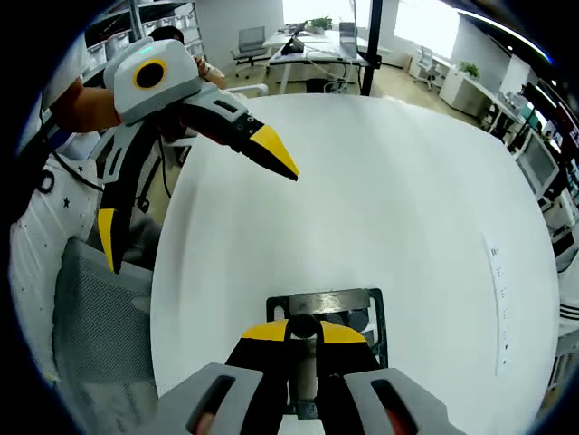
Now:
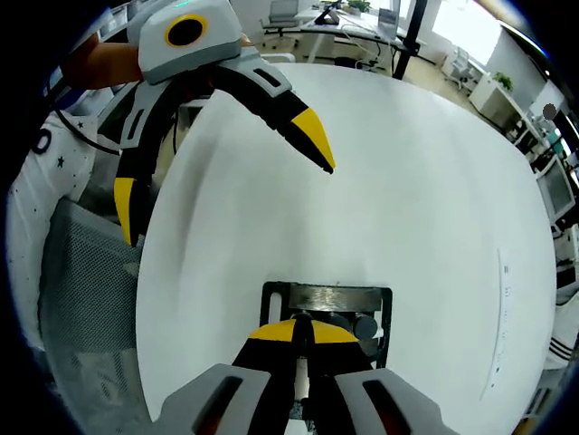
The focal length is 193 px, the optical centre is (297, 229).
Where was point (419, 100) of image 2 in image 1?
[385, 109]
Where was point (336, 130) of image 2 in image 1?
[310, 154]
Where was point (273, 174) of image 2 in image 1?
[259, 202]
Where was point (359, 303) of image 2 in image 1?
[351, 302]
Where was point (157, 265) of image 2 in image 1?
[164, 297]
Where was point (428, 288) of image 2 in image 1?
[416, 281]
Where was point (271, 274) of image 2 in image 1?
[271, 290]
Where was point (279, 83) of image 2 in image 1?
moved
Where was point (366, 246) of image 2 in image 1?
[351, 253]
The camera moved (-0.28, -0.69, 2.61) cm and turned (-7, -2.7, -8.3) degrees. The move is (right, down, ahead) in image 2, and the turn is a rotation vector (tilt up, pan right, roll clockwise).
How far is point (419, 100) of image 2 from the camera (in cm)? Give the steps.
In image 1: (385, 109)
Lens distortion: too large to triangulate
Estimated depth ≈ 31.9 cm
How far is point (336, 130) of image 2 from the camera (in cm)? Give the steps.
In image 1: (310, 154)
Lens distortion: too large to triangulate
Estimated depth ≈ 26.7 cm
